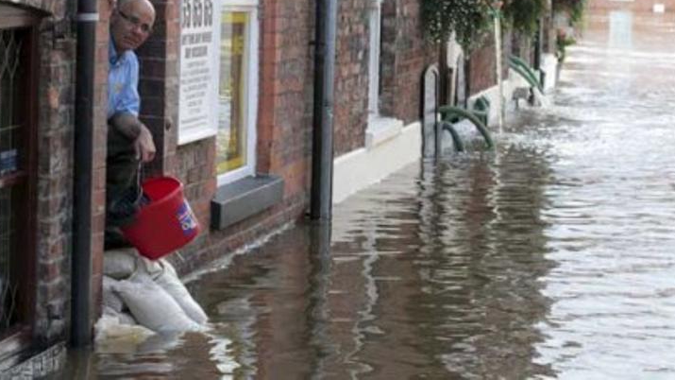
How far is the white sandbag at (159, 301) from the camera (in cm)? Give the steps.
Endpoints: (111, 285), (206, 322)
Physical span ≈ 46.6 cm
Span in pixels = √((206 − 111)² + (322 − 285)²) = 102 px
Focal length ≈ 2140 px
Depth = focal length × physical span / span in pixels = 2140 × 46.6 / 102 = 977.7 cm
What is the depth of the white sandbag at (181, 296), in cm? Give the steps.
Endpoints: (159, 260), (204, 325)
Physical span ≈ 37.4 cm
Span in pixels = √((204 − 159)² + (325 − 260)²) = 79 px
Depth = focal length × physical span / span in pixels = 2140 × 37.4 / 79 = 1013.1 cm
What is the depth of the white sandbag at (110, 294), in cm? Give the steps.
Endpoints: (113, 278), (113, 312)
Physical span ≈ 15.6 cm
Span in pixels = 312 − 278 = 34 px
Depth = focal length × physical span / span in pixels = 2140 × 15.6 / 34 = 981.9 cm
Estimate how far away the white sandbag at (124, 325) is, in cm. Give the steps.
Endpoints: (94, 334), (155, 333)
Physical span ≈ 27.4 cm
Span in pixels = √((155 − 94)² + (334 − 333)²) = 61 px
Depth = focal length × physical span / span in pixels = 2140 × 27.4 / 61 = 961.2 cm
